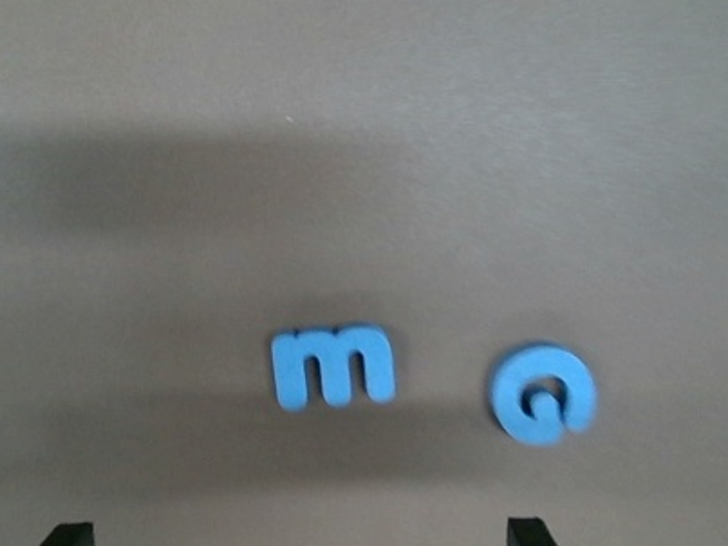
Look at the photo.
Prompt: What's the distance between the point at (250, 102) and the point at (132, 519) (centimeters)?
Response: 13.9cm.

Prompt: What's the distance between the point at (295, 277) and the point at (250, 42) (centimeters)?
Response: 7.1cm.

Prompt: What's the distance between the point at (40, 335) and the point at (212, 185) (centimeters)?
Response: 7.2cm.

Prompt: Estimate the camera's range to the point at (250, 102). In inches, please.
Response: 8.1in.

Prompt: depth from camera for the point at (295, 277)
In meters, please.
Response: 0.215m.

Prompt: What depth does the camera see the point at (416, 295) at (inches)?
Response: 8.6in.

